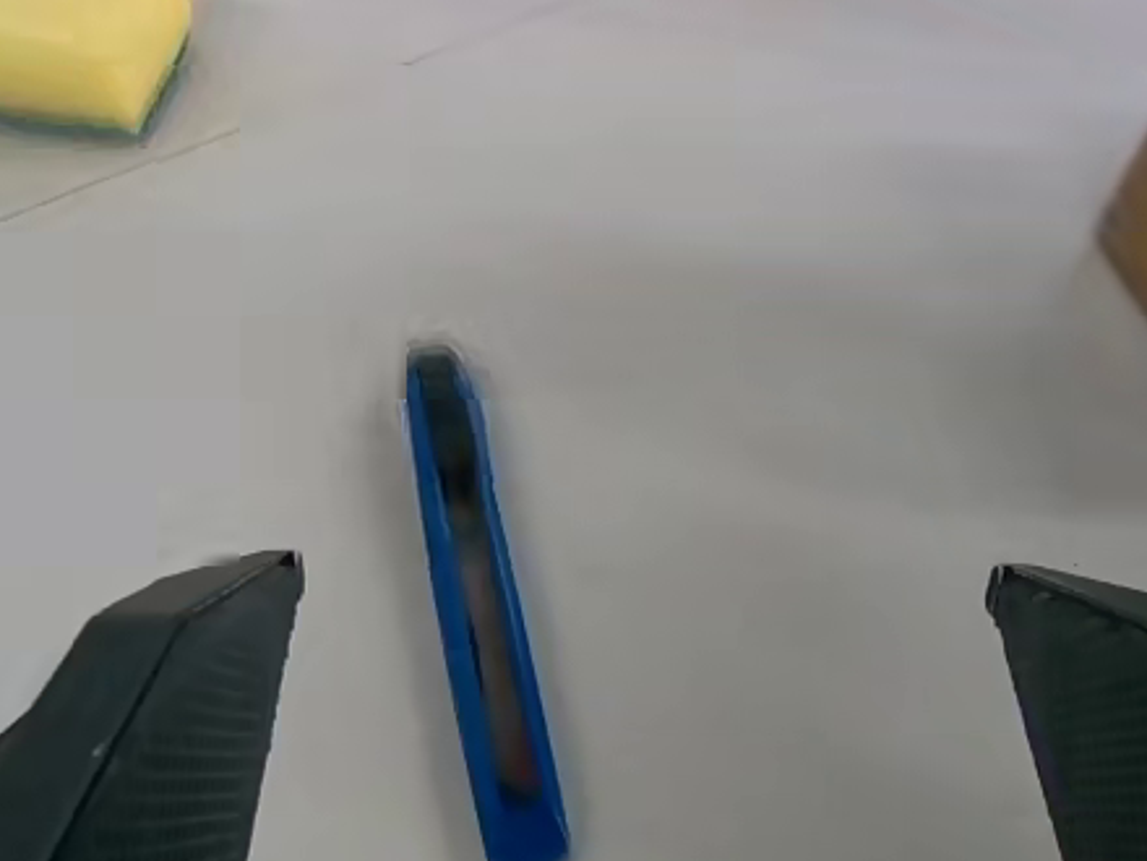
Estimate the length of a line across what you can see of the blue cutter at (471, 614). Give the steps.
True span ≈ 1.4 cm
Endpoints: (439, 622), (518, 605)
Apparent span = √((518 − 439)² + (622 − 605)²) = 81 px
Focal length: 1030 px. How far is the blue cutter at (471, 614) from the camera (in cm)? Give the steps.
Distance from the camera = focal length × true span ÷ apparent span = 1030 × 1.4 ÷ 81 = 17.8 cm
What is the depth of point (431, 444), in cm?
19.8
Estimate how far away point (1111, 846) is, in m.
0.081
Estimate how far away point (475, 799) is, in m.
0.156
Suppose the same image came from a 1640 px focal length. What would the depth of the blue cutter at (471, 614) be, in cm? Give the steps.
Distance from the camera = focal length × true span ÷ apparent span = 1640 × 1.4 ÷ 81 = 28.3 cm
